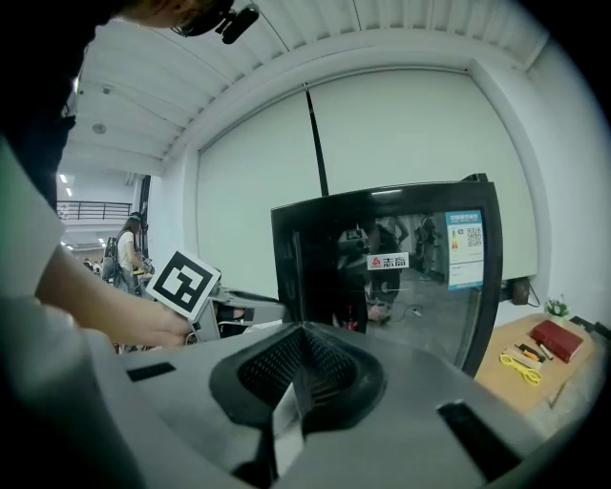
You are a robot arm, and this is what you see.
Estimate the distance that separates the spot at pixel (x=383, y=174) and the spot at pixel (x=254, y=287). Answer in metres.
1.42 m

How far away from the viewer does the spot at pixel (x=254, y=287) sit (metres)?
1.33 m

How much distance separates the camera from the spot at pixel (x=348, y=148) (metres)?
0.92 m

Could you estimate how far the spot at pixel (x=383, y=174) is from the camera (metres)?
0.84 m

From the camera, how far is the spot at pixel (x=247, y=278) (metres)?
1.35 m

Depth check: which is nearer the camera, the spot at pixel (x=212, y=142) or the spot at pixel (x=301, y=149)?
the spot at pixel (x=301, y=149)

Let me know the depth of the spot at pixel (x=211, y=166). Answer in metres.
1.49 m

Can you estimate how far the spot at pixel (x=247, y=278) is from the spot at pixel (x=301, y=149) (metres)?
1.26 m

